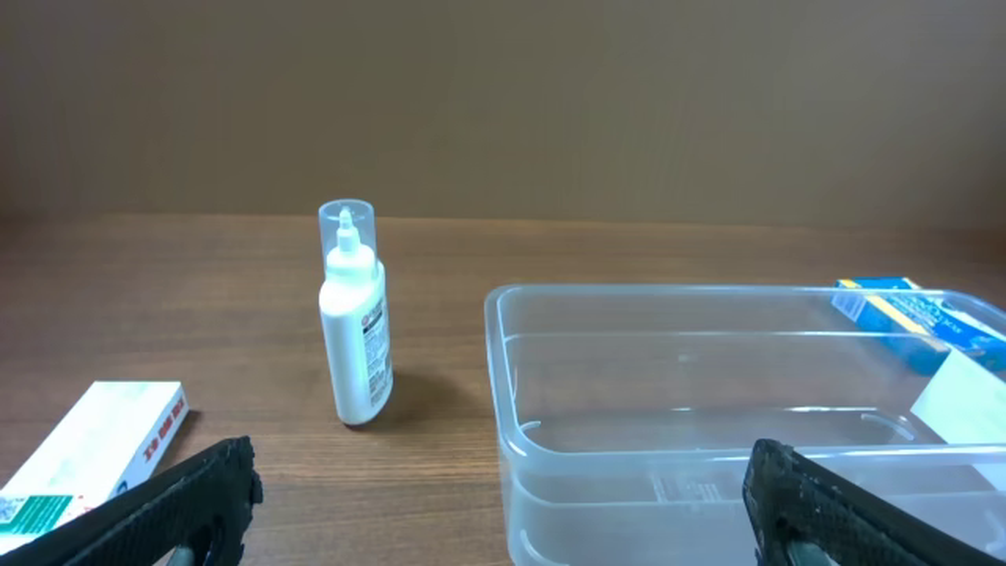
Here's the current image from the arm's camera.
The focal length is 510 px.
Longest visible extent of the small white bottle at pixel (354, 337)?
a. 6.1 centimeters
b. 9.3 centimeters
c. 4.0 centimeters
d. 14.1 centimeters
d
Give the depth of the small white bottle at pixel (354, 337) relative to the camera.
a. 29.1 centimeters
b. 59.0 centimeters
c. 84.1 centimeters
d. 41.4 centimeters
a
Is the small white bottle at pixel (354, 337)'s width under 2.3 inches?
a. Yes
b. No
a
